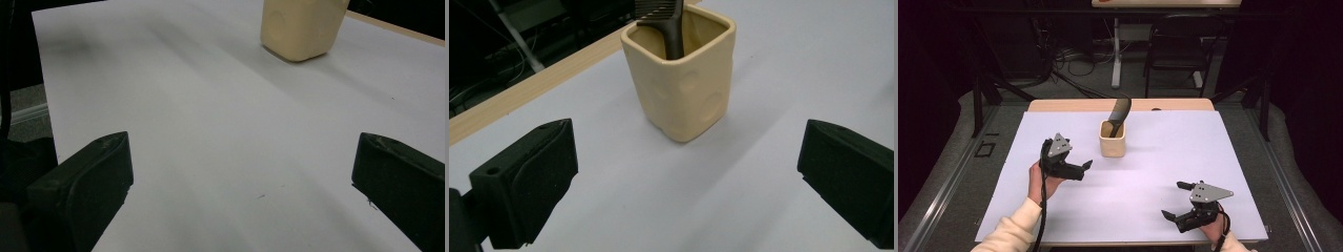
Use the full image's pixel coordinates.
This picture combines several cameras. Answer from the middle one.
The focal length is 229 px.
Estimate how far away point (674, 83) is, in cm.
18.0
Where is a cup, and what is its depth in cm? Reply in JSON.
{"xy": [683, 78], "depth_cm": 17.9}
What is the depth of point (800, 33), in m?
0.358
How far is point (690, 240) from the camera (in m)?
0.192
